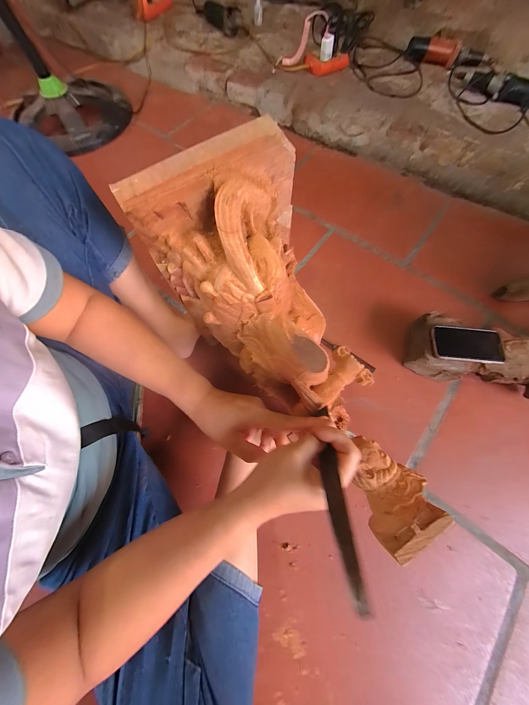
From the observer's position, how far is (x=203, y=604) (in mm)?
294

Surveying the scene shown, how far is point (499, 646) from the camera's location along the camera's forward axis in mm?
418

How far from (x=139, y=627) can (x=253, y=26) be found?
1880 mm

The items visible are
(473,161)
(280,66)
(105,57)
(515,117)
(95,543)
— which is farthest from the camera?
(105,57)

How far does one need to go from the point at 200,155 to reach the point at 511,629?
902 millimetres

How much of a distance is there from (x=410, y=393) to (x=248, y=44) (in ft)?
4.943

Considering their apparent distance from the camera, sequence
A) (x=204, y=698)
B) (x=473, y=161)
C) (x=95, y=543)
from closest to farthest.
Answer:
(x=204, y=698), (x=95, y=543), (x=473, y=161)

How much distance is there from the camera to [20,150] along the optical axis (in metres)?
0.276

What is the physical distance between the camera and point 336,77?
0.925m

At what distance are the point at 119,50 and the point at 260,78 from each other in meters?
0.657

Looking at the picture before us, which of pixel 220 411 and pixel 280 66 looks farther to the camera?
pixel 280 66

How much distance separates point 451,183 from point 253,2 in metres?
1.251

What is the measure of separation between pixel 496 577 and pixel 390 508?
376mm

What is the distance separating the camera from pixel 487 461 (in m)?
0.525

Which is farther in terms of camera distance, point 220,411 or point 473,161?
point 473,161

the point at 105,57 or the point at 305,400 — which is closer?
the point at 305,400

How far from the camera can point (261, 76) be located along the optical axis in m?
0.904

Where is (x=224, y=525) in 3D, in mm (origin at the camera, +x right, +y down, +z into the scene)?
(-36, 154, 209)

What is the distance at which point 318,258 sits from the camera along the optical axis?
2.306 ft

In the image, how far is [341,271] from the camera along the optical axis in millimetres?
681

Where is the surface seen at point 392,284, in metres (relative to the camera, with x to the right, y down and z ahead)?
(0.358, -0.191, 0.655)

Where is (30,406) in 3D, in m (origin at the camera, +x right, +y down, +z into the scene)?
(-0.197, 0.046, 0.197)

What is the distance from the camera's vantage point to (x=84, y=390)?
0.321m
